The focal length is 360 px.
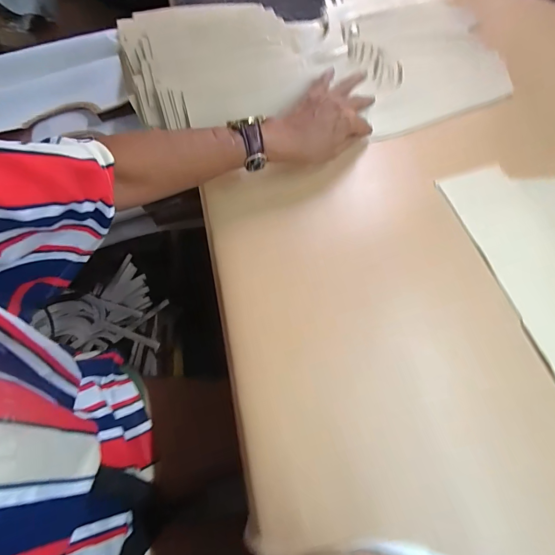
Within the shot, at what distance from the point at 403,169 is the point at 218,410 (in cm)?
39.1

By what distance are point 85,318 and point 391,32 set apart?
79.3cm

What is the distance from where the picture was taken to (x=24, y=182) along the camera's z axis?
0.214m

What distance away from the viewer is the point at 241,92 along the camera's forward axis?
0.405 meters

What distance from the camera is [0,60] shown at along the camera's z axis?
66.7cm

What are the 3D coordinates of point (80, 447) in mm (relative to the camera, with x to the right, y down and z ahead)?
(-150, 128, 282)

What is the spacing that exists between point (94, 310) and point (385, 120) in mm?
718

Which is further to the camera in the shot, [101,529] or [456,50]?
[456,50]

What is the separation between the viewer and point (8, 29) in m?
1.295

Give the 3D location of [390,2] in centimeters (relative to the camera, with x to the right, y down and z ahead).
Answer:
(15.0, -36.7, 46.2)

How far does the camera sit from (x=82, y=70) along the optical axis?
667mm

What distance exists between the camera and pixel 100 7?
3.958 ft

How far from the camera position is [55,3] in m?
1.195

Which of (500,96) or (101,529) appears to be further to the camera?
(500,96)

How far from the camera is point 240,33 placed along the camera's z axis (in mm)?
429

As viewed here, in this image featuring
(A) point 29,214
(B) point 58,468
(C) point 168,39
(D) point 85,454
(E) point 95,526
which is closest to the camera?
(A) point 29,214

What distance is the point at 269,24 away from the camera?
1.408 feet

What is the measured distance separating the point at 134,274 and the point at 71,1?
1.118m

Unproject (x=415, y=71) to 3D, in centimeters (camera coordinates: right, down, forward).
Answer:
(17.8, -26.7, 45.5)

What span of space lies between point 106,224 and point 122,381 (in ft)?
0.697

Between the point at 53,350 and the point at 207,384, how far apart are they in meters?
0.247

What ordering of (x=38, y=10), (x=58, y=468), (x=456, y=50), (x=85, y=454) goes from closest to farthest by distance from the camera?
(x=58, y=468) < (x=85, y=454) < (x=456, y=50) < (x=38, y=10)

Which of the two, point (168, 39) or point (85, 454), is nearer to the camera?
point (85, 454)
